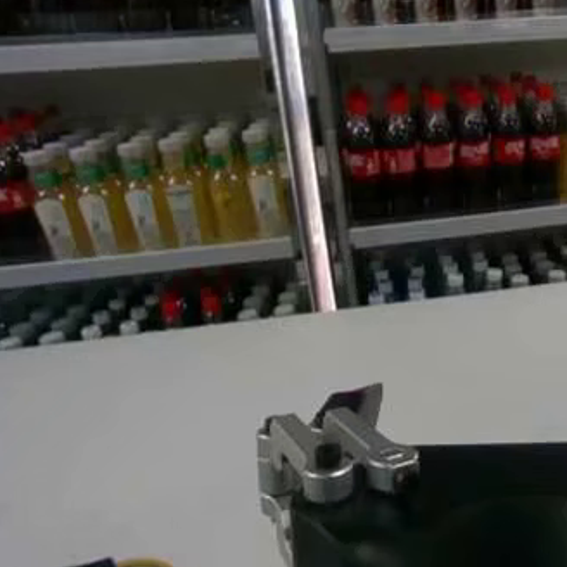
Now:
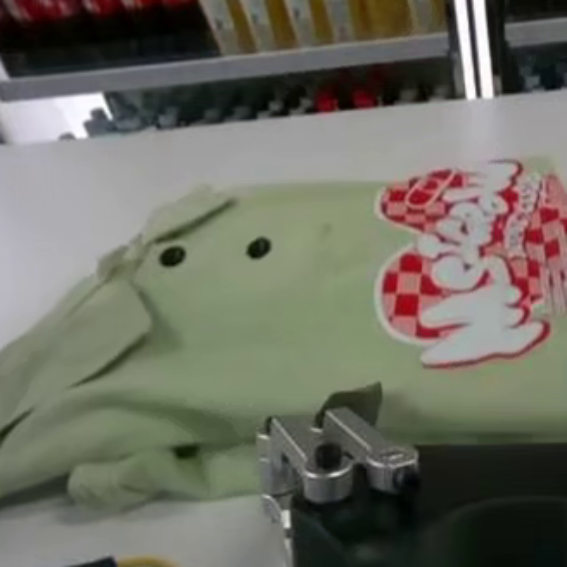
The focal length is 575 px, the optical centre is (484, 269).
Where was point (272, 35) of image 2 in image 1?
[114, 240]
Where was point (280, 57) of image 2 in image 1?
[122, 261]
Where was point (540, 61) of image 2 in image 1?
[389, 255]
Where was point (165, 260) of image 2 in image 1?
out of view
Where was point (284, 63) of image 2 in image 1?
[126, 265]
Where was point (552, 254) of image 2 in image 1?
hidden
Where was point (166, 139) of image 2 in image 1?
out of view
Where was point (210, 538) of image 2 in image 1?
out of view
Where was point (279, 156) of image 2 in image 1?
[76, 386]
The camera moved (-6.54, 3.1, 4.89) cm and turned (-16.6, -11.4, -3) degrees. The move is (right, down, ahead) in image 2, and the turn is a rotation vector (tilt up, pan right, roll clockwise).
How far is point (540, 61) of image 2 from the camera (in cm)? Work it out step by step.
Match in image 1: (389, 255)
Lens distortion: small
With the camera's turn undone = (389, 255) rotated by (16.6, 11.4, 3) degrees = (509, 81)
Disparity in x = 509 - 540 = -31 px
Pixels from centre = 509 - 484 = 25 px
Depth = (focal length * move right - pixels from centre * move ahead) / disparity = (575 * (-6.54) - 25 * 4.89) / (-31) = (-3760.5 - 122.25) / (-31) = -3882.75 / (-31) = 125.2 cm
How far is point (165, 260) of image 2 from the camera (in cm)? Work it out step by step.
Match in image 1: out of view, so can't triangulate
Estimated depth: about 31.6 cm
